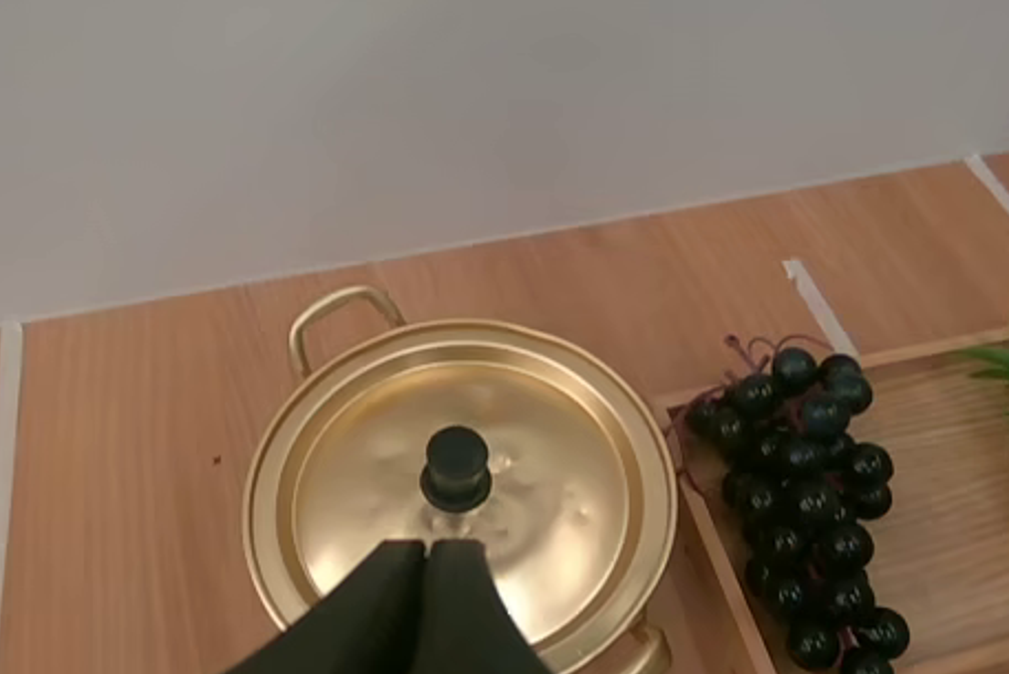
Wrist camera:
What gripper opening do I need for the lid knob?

About 1.0in across.

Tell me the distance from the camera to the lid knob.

12.4in or so.

